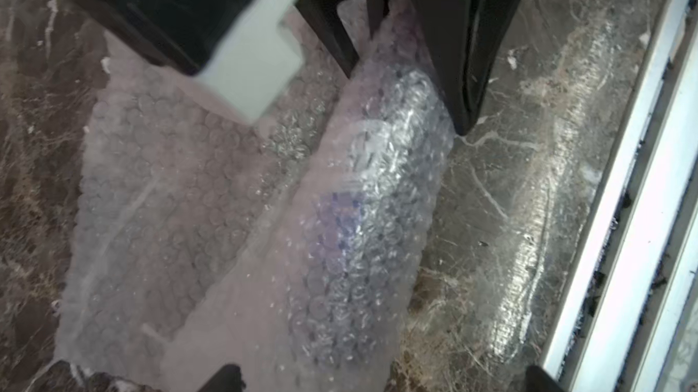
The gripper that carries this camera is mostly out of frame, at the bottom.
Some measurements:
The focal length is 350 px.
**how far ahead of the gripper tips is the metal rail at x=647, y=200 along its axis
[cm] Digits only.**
10.7

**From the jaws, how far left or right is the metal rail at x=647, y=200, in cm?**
right: 14.9

